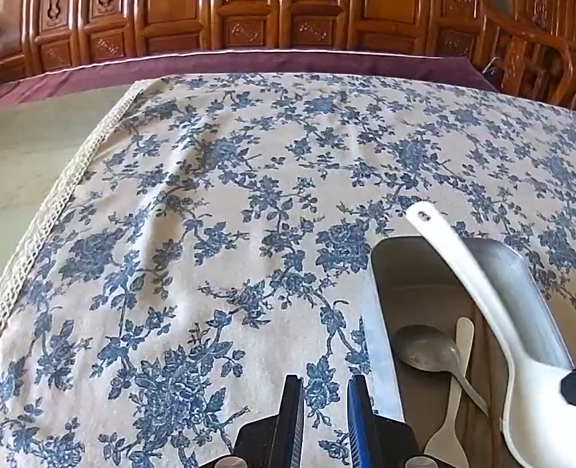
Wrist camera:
What's the depth of pixel <82, 13> in this frame? Answer in mm. Just the number.
1175
How far does pixel <280, 19> lie from the point of view of this shot? Answer in mm. Just the number.
1208
From this vantage point, how far off is pixel <14, 224>? Answer in mm. Just the number.
389
Pixel <50, 235> — depth? Answer in mm. Just the number.
373
Could you estimate how far pixel <322, 307> is from the camera? Answer in mm. Just the number.
305
does pixel <151, 288> exceed 400mm in distance from the camera
Yes or no?
no
What is the true 3D distance from pixel <151, 288> to pixel <280, 19>? Answer in mm. Just the number.
1163
How far does pixel <259, 136> lie from the point of view of this shot? Answer in mm. Just the number.
511
